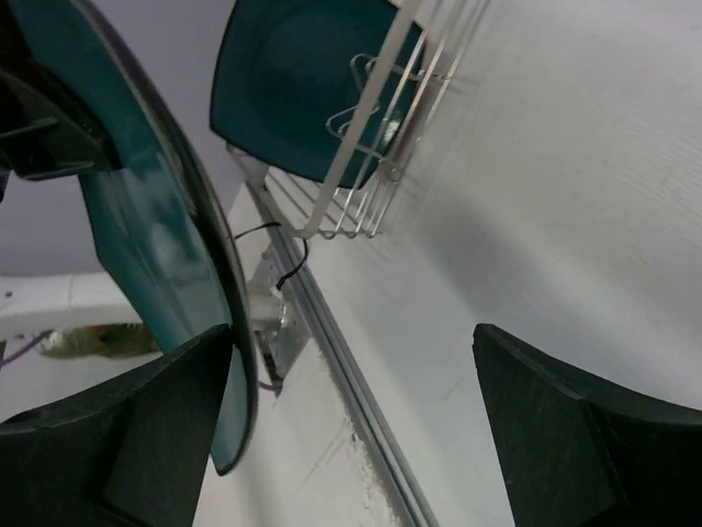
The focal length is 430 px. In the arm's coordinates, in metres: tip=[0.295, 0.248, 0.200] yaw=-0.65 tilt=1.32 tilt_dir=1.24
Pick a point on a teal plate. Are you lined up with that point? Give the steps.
Teal plate: pixel (165, 244)
Where the gripper would land if lowered straight down: (608, 366)
Offset right in the picture ≈ -0.061 m
Offset up in the picture ≈ 0.041 m
Picture right, in the arm's axes = (cos(yaw), sin(yaw)) = (cos(-0.65), sin(-0.65)) = (0.796, -0.605)
Picture up, in the arm's axes = (-sin(yaw), cos(yaw)) = (0.605, 0.796)
Move = offset right · picture right + offset up · picture up = -0.061 · (0.796, -0.605) + 0.041 · (0.605, 0.796) = (-0.024, 0.070) m
Target = tip + move = (0.295, 0.248) + (-0.024, 0.070) = (0.271, 0.318) m
Length of the move = √((-0.024)² + 0.070²) = 0.074 m
Lined up (within 0.02 m)? 0.074 ≥ 0.02, so no
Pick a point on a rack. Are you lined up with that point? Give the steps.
Rack: pixel (352, 205)
Where the gripper would land if lowered straight down: (608, 366)
Offset right in the picture ≈ -0.251 m
Offset up in the picture ≈ 0.211 m
Picture right, in the arm's axes = (cos(yaw), sin(yaw)) = (cos(-0.65), sin(-0.65)) = (0.796, -0.605)
Picture up, in the arm's axes = (-sin(yaw), cos(yaw)) = (0.605, 0.796)
Move = offset right · picture right + offset up · picture up = -0.251 · (0.796, -0.605) + 0.211 · (0.605, 0.796) = (-0.072, 0.320) m
Target = tip + move = (0.295, 0.248) + (-0.072, 0.320) = (0.223, 0.568) m
Length of the move = √((-0.072)² + 0.320²) = 0.328 m
Lined up (within 0.02 m)? 0.328 ≥ 0.02, so no
